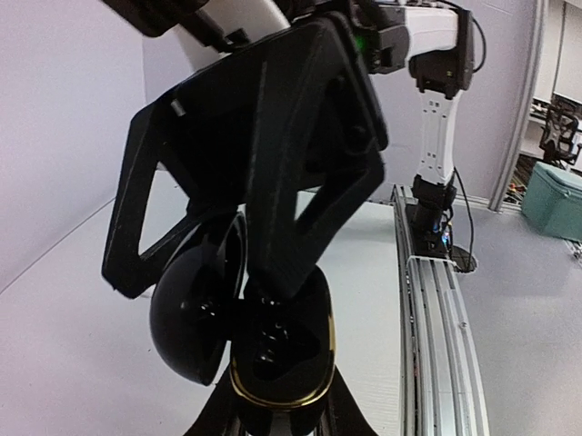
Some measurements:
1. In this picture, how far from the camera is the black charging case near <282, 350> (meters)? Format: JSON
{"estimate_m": 0.060}
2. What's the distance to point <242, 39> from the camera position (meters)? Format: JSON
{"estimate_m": 0.123}
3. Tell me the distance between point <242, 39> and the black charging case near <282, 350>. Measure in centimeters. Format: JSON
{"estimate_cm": 12.5}
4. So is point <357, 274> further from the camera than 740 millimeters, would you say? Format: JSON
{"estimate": false}
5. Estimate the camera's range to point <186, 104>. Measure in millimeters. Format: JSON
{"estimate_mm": 125}
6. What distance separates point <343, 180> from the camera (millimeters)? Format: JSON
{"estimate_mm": 108}
